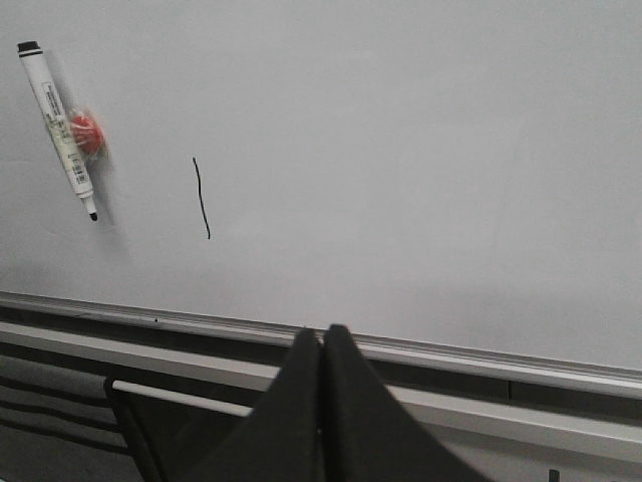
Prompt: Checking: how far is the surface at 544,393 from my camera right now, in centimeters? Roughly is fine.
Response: 34

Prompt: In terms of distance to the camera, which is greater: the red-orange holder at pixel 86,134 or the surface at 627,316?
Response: red-orange holder at pixel 86,134

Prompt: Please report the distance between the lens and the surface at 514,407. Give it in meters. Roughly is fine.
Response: 0.35

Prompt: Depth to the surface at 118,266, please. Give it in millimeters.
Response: 449

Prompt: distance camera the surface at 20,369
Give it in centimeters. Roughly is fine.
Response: 62

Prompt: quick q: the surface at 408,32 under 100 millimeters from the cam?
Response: no

